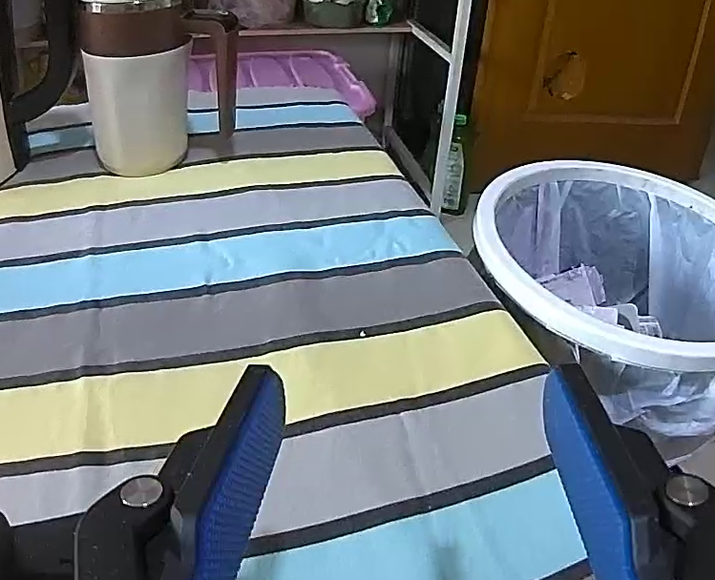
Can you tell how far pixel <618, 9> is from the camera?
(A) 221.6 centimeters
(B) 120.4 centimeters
(B) 120.4 centimeters
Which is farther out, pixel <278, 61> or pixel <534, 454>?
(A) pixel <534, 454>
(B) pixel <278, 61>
(B) pixel <278, 61>
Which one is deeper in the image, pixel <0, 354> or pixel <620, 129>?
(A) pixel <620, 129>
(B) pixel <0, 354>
(A) pixel <620, 129>
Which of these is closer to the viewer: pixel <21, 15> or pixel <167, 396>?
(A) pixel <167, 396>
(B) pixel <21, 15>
(A) pixel <167, 396>
